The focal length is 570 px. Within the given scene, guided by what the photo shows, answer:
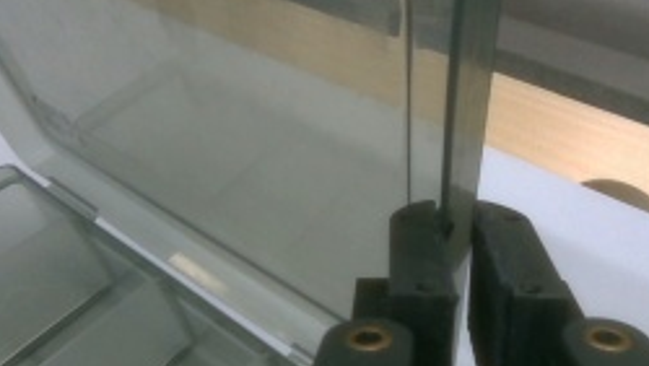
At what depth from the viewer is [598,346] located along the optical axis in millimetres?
62

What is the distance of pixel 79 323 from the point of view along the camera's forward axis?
0.752 ft

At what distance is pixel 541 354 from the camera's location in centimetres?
7.3

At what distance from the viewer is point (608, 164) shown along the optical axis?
0.302 meters

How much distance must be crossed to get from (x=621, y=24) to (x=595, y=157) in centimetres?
168.5

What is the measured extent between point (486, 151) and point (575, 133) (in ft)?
0.252

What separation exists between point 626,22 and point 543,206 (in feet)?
5.843

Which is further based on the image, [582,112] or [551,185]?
[582,112]

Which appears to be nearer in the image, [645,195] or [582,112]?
[645,195]

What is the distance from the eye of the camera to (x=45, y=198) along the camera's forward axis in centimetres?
24.3

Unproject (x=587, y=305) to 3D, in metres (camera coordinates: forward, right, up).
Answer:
(0.213, 0.106, -0.049)

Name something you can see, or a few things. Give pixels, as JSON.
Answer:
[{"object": "raised glossy lid", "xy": [242, 94]}]

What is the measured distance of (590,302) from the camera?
8.44 inches

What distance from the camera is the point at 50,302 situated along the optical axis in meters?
0.231

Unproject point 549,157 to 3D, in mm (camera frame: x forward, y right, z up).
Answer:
(312, 129, 15)

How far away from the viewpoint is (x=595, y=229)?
0.791 feet

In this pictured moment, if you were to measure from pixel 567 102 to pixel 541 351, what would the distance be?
0.313 metres

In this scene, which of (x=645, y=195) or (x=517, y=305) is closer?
(x=517, y=305)
